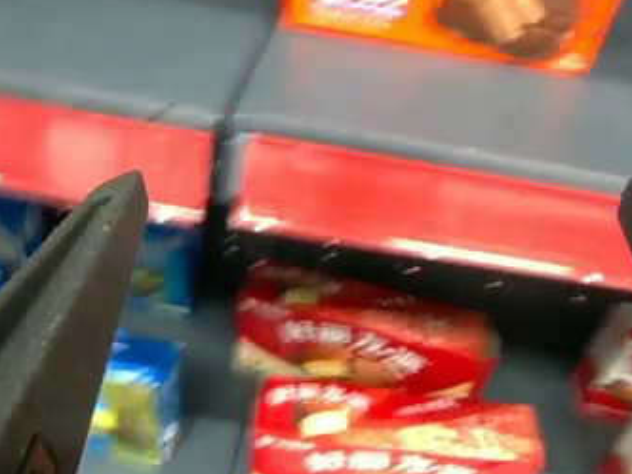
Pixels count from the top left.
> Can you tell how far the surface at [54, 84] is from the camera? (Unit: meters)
0.284
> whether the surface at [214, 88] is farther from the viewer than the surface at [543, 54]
No
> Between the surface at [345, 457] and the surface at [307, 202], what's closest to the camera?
surface at [307, 202]
